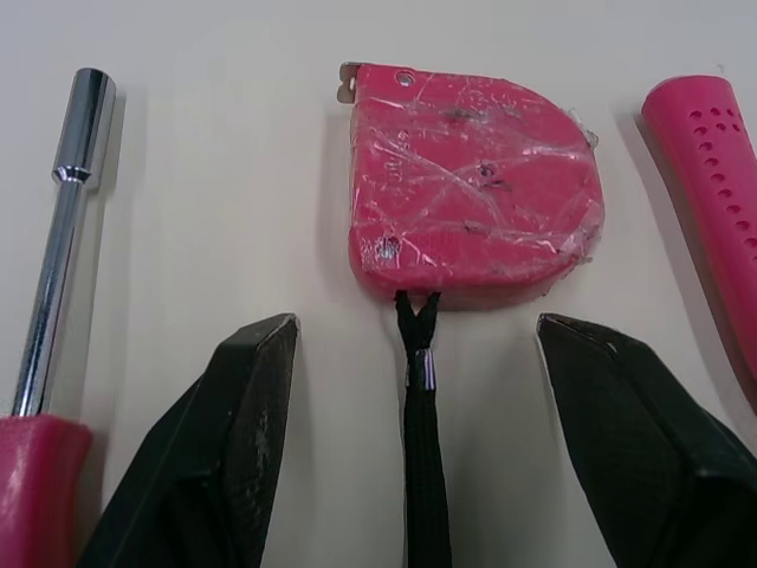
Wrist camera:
### Which side of centre, right or left, is the only one the pink-handled nut driver is present in?
Left

### Does the pink tape measure sit sideways between the pink-handled nut driver and the image's left edge?
No

